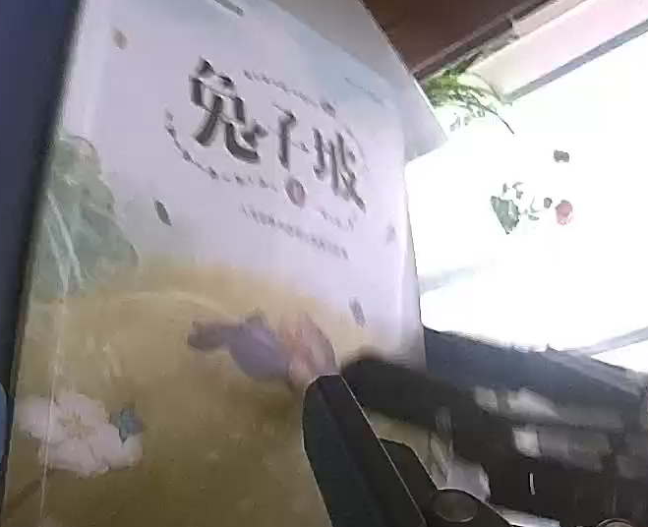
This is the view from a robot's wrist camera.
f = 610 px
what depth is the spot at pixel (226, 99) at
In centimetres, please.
19.2
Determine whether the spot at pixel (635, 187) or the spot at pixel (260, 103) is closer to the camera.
spot at pixel (260, 103)
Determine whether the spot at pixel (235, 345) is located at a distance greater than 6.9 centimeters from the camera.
Yes
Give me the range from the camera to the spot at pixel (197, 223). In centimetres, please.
16.7
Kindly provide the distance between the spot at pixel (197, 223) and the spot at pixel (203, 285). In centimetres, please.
1.8
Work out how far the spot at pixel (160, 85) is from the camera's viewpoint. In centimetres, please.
17.1
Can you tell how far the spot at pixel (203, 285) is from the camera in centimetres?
16.2
